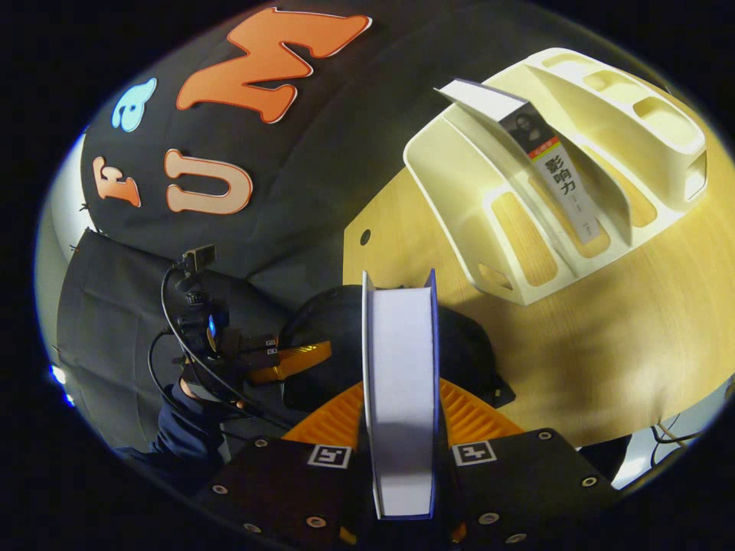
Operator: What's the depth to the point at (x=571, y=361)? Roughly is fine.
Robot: 8 in.
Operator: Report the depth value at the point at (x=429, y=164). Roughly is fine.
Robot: 12 in.
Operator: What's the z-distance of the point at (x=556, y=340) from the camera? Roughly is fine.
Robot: 9 in.
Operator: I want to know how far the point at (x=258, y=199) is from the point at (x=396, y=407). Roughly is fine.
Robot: 31 in.
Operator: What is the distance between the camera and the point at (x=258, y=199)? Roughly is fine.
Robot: 28 in.
